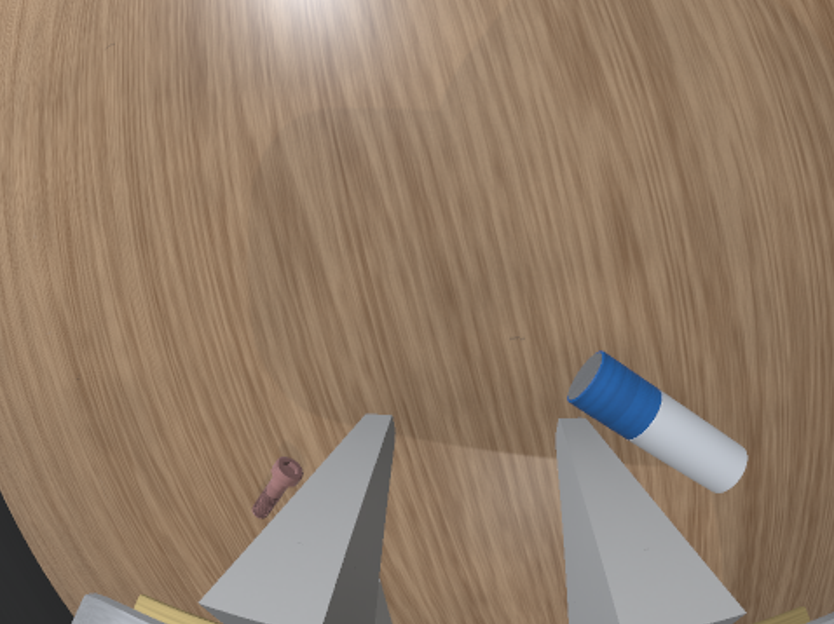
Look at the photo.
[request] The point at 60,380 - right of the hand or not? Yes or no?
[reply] no
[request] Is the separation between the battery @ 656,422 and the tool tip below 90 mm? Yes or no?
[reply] yes
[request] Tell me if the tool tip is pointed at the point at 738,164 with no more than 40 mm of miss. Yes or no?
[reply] no
